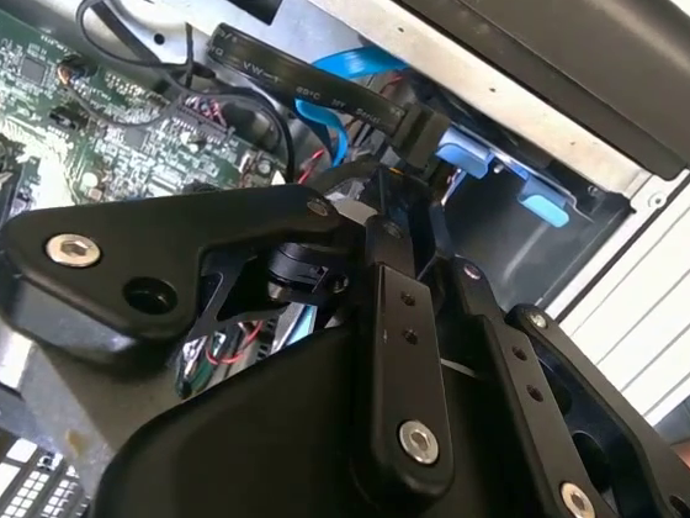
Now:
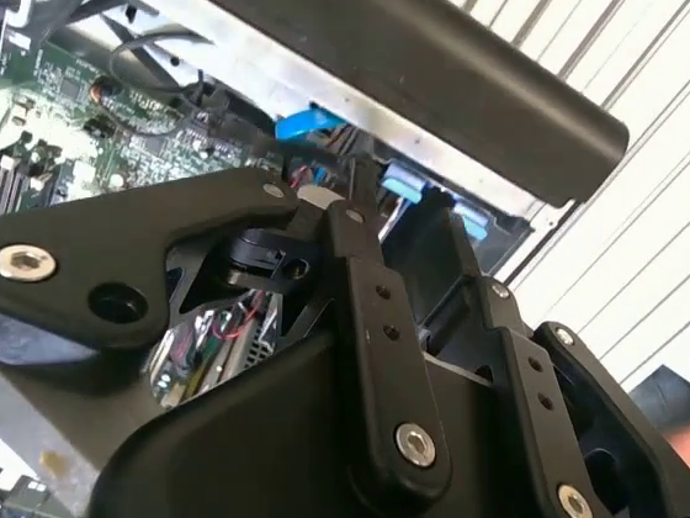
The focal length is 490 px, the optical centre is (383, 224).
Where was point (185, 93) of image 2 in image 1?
[172, 73]
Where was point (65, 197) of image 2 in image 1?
[29, 202]
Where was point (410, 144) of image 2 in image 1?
[482, 93]
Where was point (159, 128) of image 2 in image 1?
[140, 117]
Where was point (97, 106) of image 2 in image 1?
[67, 91]
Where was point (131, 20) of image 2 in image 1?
out of view
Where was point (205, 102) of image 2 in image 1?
[195, 85]
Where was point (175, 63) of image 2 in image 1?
[160, 41]
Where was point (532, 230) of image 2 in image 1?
[633, 210]
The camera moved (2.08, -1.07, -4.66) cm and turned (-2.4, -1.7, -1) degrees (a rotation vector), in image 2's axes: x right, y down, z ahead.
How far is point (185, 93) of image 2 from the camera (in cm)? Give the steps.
Same point in image 1: (172, 73)
Lens distortion: small
Without the rotation = (172, 73) rotated by (2.4, 1.7, 1) degrees = (189, 49)
Disparity in y = 49 − 93 = -44 px
Pixels from centre = 49 − 224 = -175 px
Depth = (focal length × move down − pixels from centre × move ahead) / disparity = (490 × (-1.07) − (-175) × (-4.66)) / (-44) = (-524.3 − 815.5) / (-44) = -1339.8 / (-44) = 30.4 cm
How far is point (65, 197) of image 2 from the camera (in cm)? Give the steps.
Same point in image 1: (29, 202)
Lens distortion: small
Without the rotation = (29, 202) rotated by (2.4, 1.7, 1) degrees = (50, 176)
Disparity in y = 176 − 197 = -21 px
Pixels from centre = 176 − 224 = -48 px
Depth = (focal length × move down − pixels from centre × move ahead) / disparity = (490 × (-1.07) − (-48) × (-4.66)) / (-21) = (-524.3 − 223.68) / (-21) = -747.98 / (-21) = 35.6 cm
